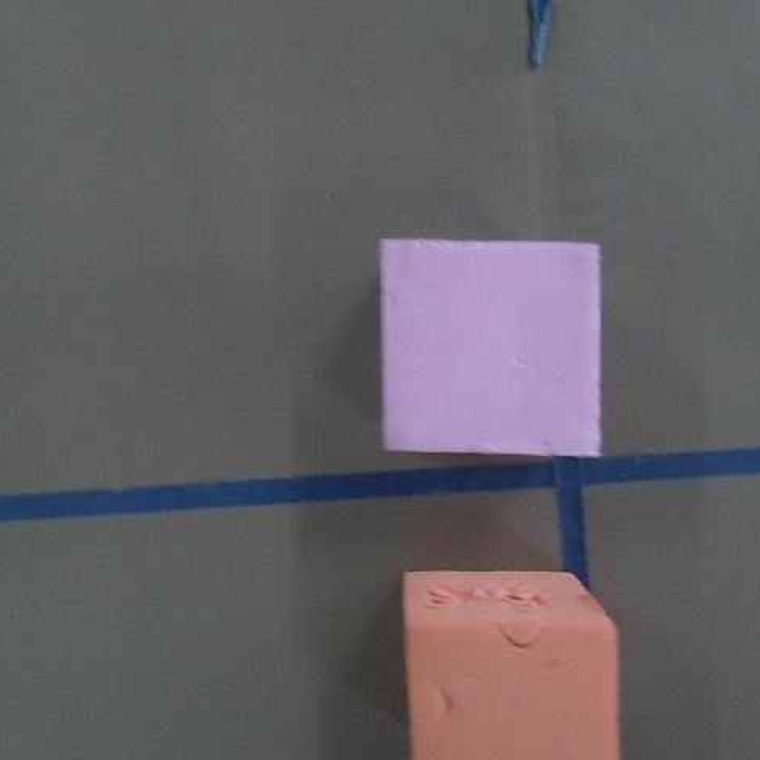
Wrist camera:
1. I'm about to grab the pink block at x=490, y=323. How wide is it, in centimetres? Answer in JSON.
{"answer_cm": 6.2}
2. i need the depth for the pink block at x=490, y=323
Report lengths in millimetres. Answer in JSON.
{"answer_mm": 211}
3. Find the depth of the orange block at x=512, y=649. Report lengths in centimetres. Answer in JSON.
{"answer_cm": 21.5}
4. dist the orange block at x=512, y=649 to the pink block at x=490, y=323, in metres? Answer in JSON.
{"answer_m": 0.095}
